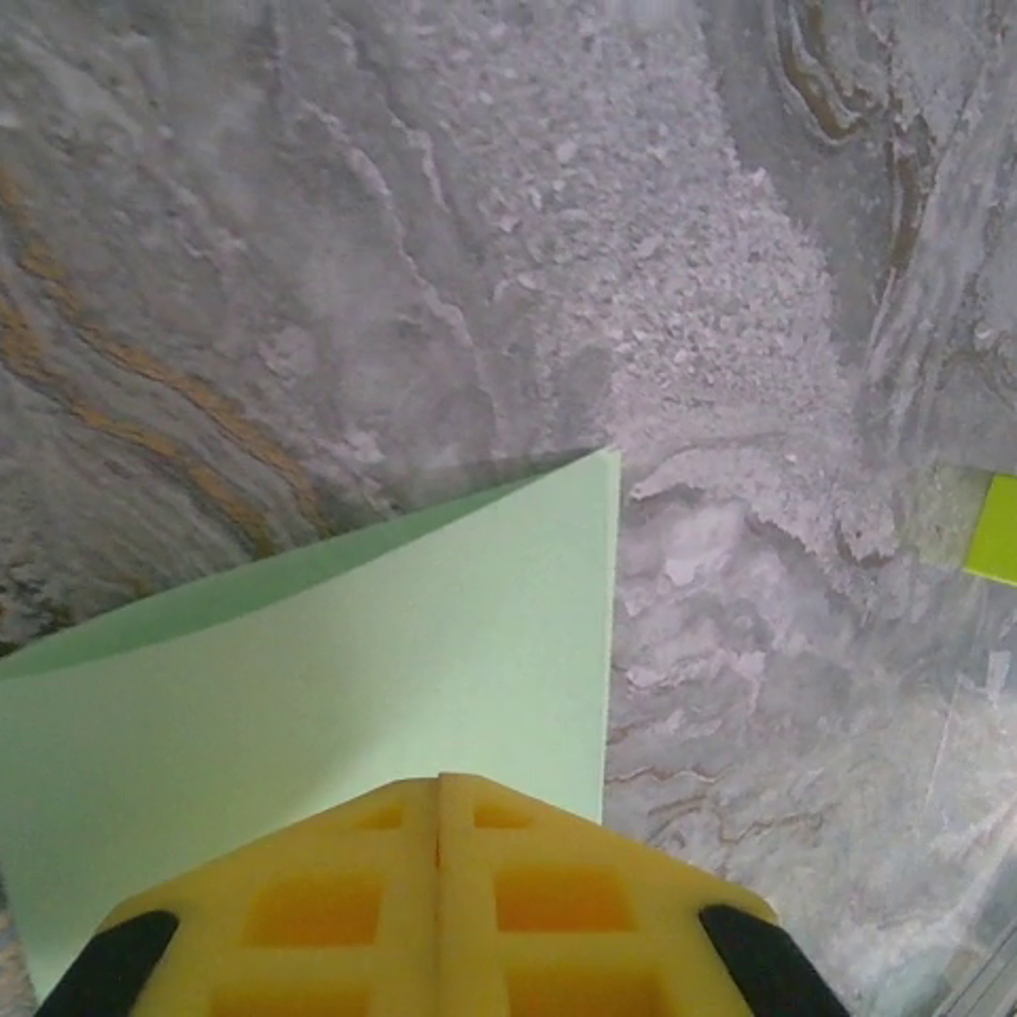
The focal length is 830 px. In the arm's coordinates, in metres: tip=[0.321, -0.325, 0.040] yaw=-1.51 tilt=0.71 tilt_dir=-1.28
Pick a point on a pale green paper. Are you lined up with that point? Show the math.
Pale green paper: at (435, 640)
Where the gripper would land, going straight down: (327, 742)
Gap right in the image ≈ 0.019 m
Gap up in the image ≈ 0.009 m
Image right, in the arm's axes = (cos(yaw), sin(yaw)) = (cos(-1.51), sin(-1.51)) = (0.061, -0.998)
Image up, in the arm's axes = (-sin(yaw), cos(yaw)) = (0.998, 0.061)
Move = gap right × image right + gap up × image up = 0.019 × (0.061, -0.998) + 0.009 × (0.998, 0.061) = (0.010, -0.018) m
New position = tip + move = (0.321, -0.325) + (0.010, -0.018) = (0.331, -0.343) m
Length of the move = √(0.010² + (-0.018)²) = 0.021 m
Lined up (within 0.02 m)? 0.021 ≥ 0.02, so no
